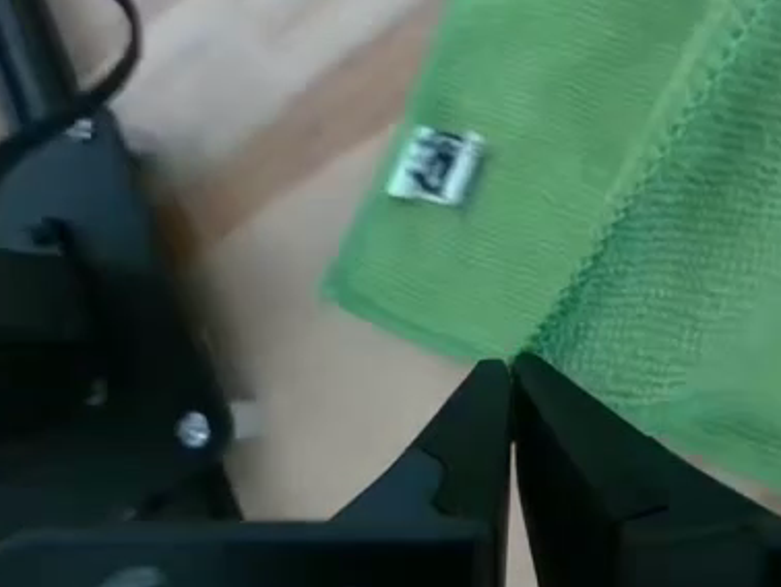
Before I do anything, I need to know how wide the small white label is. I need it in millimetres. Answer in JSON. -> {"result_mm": 24}
